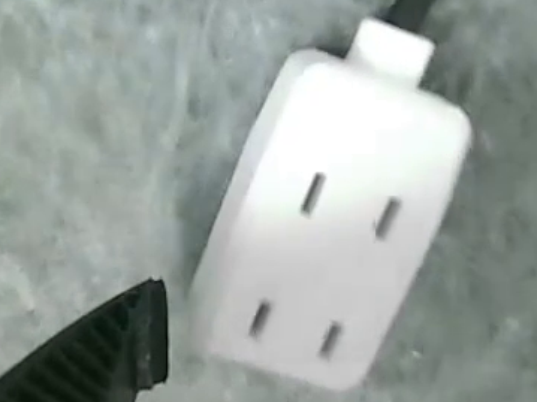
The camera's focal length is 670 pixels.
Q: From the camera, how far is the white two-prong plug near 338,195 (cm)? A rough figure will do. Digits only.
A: 11
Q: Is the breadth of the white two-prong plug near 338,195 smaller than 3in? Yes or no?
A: yes
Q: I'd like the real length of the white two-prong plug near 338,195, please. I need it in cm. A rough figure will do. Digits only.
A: 6
